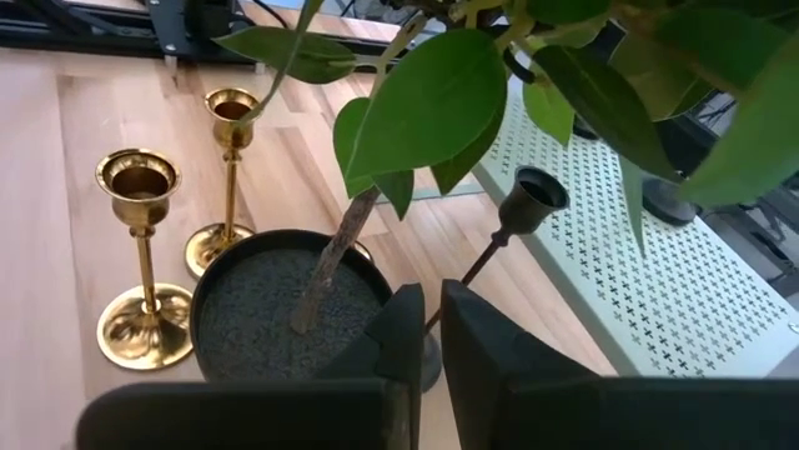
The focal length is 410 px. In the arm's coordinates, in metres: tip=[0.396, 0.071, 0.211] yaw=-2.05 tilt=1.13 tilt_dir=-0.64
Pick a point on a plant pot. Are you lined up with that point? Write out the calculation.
Plant pot: pixel (251, 348)
Spot straight below the gripper: (434, 295)
Offset right in the image ≈ -0.048 m
Offset up in the image ≈ 0.044 m, after correcting for the viewing angle (in raw pixels, the point is below the landing spot)
Image right, in the arm's axes = (cos(yaw), sin(yaw)) = (cos(-2.05), sin(-2.05)) = (-0.461, -0.887)
Image up, in the arm's axes = (-sin(yaw), cos(yaw)) = (0.887, -0.461)
Move = offset right × image right + offset up × image up = -0.048 × (-0.461, -0.887) + 0.044 × (0.887, -0.461) = (0.061, 0.022) m
Goal = tip + move = (0.396, 0.071) + (0.061, 0.022) = (0.457, 0.093) m
Length of the move = √(0.061² + 0.022²) = 0.065 m
Lined up (within 0.02 m)? 0.065 ≥ 0.02, so no
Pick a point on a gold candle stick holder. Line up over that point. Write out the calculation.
Gold candle stick holder: pixel (142, 325)
Spot straight below the gripper: (434, 295)
Offset right in the image ≈ -0.126 m
Offset up in the image ≈ 0.081 m, after correcting for the viewing angle (in raw pixels, the point is below the landing spot)
Image right, in the arm's axes = (cos(yaw), sin(yaw)) = (cos(-2.05), sin(-2.05)) = (-0.461, -0.887)
Image up, in the arm's axes = (-sin(yaw), cos(yaw)) = (0.887, -0.461)
Move = offset right × image right + offset up × image up = -0.126 × (-0.461, -0.887) + 0.081 × (0.887, -0.461) = (0.130, 0.074) m
Goal = tip + move = (0.396, 0.071) + (0.130, 0.074) = (0.526, 0.145) m
Length of the move = √(0.130² + 0.074²) = 0.150 m
Lined up before the move (within 0.02 m)? 0.150 ≥ 0.02, so no
